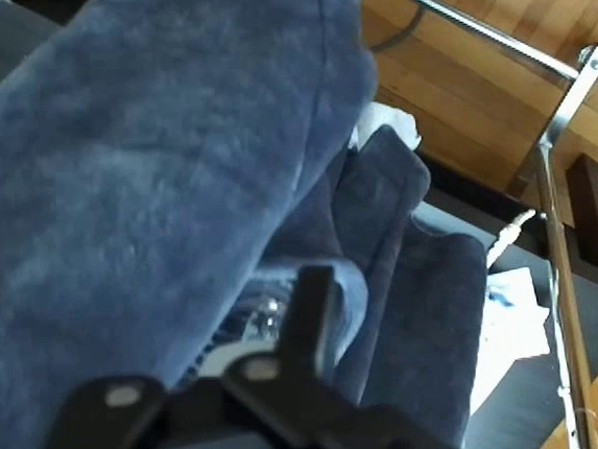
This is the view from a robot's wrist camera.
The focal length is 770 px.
Seen from the camera, the spot at pixel [577, 251] lies at a depth of 104 cm.
Of the pair the spot at pixel [580, 225] and the spot at pixel [508, 114], the one farther out is the spot at pixel [508, 114].
The z-distance from the camera to the spot at pixel [534, 74] is 124 cm.
The spot at pixel [311, 390] has a depth from the camera of 11 cm.
